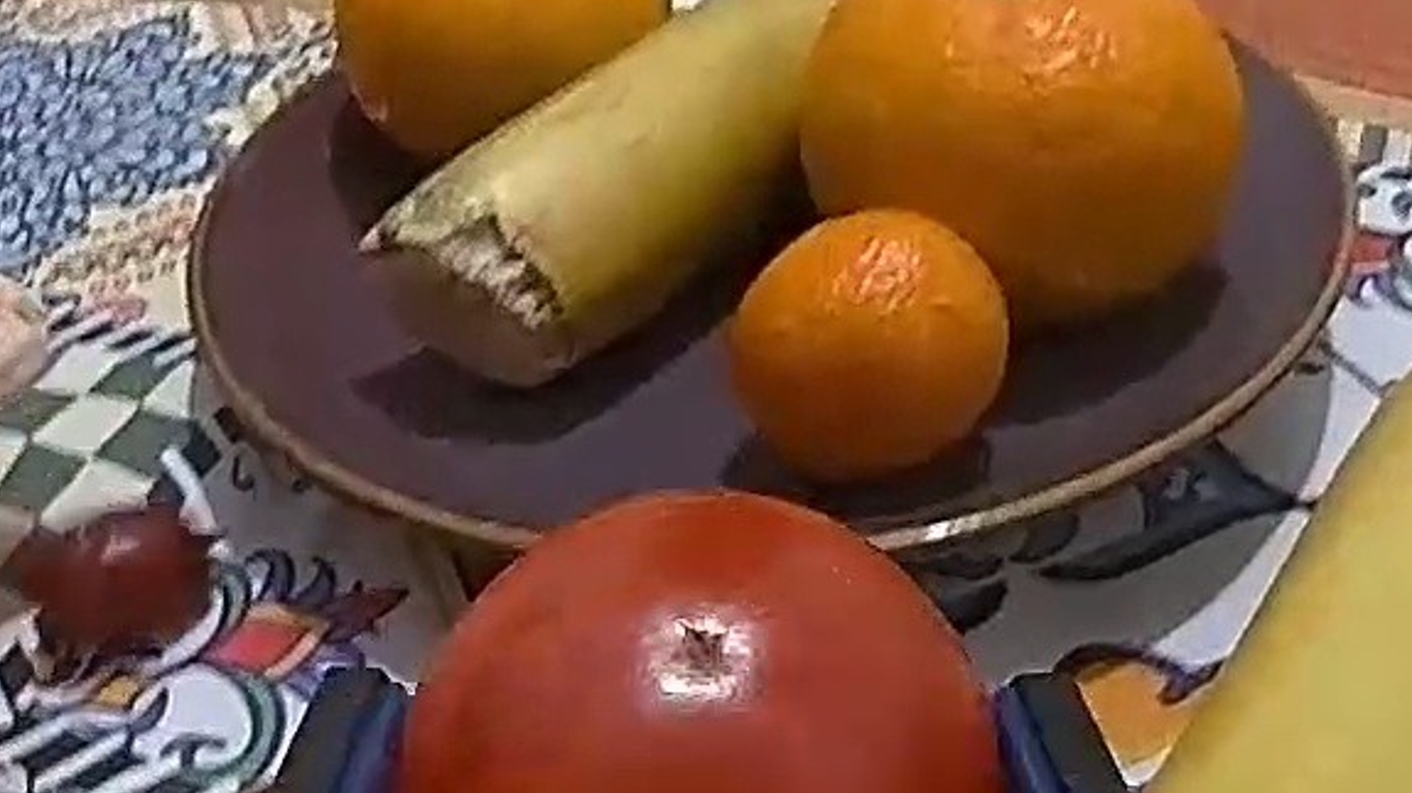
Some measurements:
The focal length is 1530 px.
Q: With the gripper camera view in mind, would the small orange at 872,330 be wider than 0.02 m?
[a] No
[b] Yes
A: [b]
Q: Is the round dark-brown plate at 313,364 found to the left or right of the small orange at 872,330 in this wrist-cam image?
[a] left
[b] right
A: [a]
